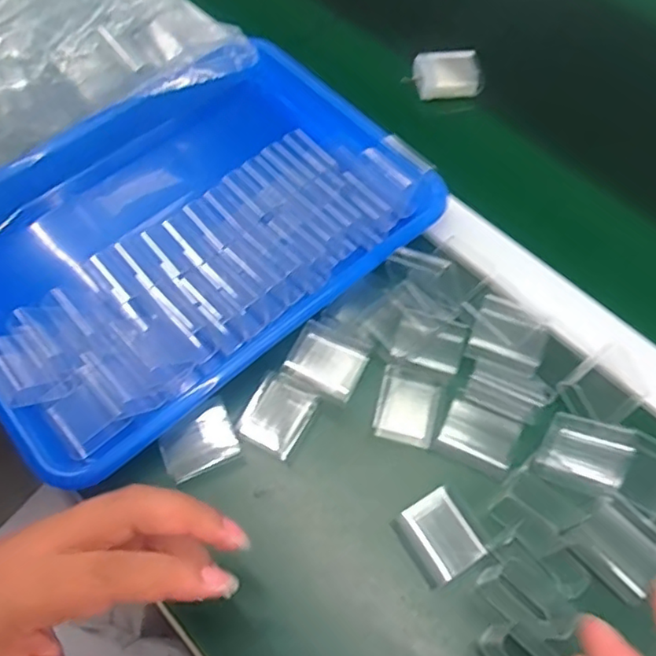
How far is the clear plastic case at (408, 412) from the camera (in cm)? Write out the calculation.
Opposite edges: (416, 372), (399, 442)
Real span ≈ 4.6 cm
Span in the image = sqrt((416 - 399)^2 + (442 - 372)^2) = 72 px
Focal length ≈ 590 px
Depth = focal length * real span / span in the image = 590 * 4.6 / 72 = 37.7 cm
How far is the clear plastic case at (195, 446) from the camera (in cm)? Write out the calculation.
Opposite edges: (162, 459), (232, 424)
Real span ≈ 4.9 cm
Span in the image = sqrt((232 - 162)^2 + (459 - 424)^2) = 78 px
Depth = focal length * real span / span in the image = 590 * 4.9 / 78 = 37.1 cm
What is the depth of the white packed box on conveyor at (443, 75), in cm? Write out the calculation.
Opposite edges: (411, 76), (481, 76)
Real span ≈ 6.1 cm
Span in the image = 481 - 411 = 70 px
Depth = focal length * real span / span in the image = 590 * 6.1 / 70 = 51.4 cm
